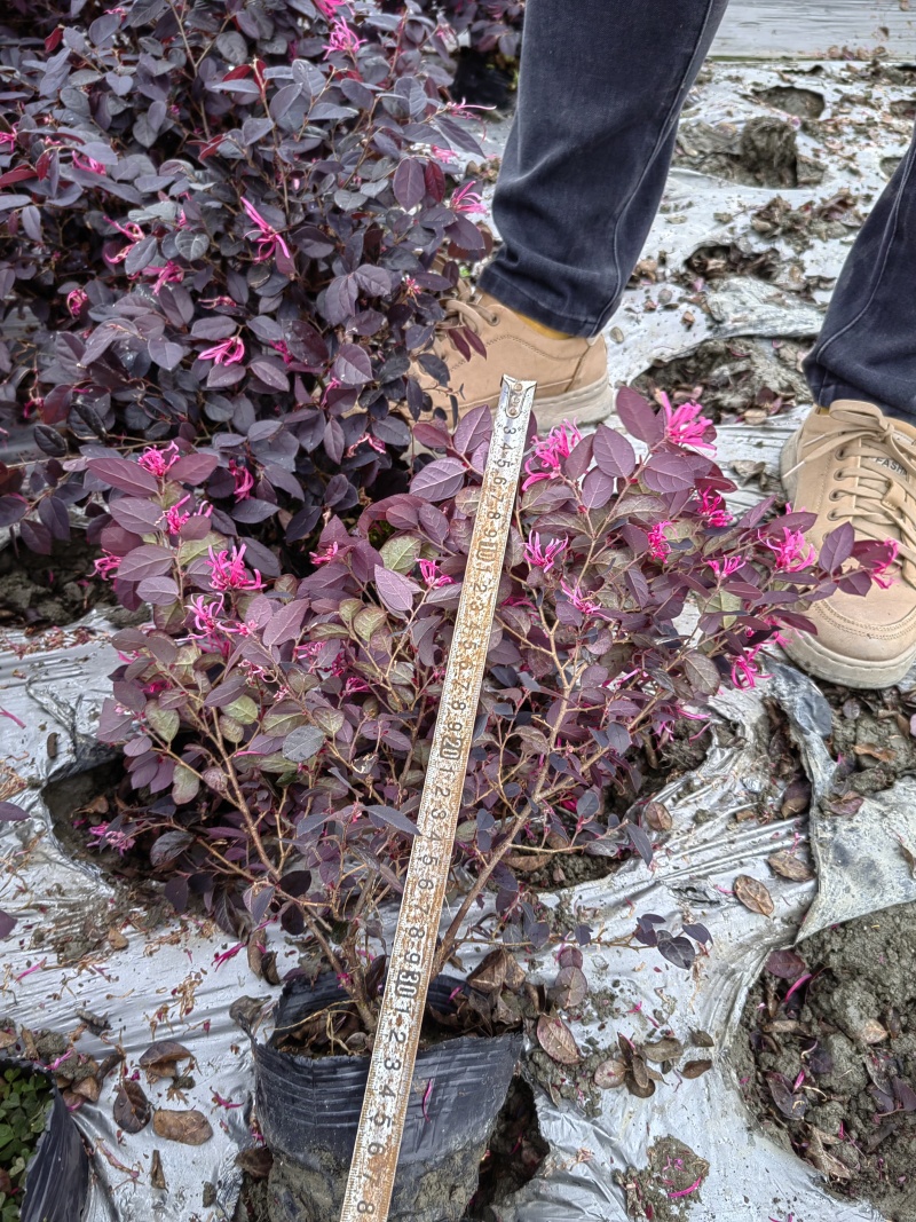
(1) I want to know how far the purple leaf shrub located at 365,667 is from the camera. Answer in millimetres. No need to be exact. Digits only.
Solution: 625
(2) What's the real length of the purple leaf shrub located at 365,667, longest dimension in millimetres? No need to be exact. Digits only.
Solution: 453
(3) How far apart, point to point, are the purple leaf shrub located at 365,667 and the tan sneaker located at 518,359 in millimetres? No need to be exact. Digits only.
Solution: 422
